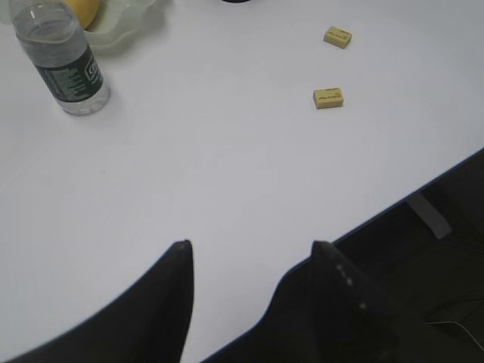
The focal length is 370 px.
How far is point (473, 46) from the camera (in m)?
0.505
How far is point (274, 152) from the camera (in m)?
0.411
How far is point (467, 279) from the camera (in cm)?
100.3
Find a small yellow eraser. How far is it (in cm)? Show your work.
Position in the image: (336, 37)
Edge pixels: (326, 32), (348, 42)
Size in the image = sqrt((348 - 326)**2 + (42 - 32)**2) = 24 px
Actual size ~ 3.3 cm
Depth = focal length * actual size / size in the image = 370 * 3.3 / 24 = 50.9 cm
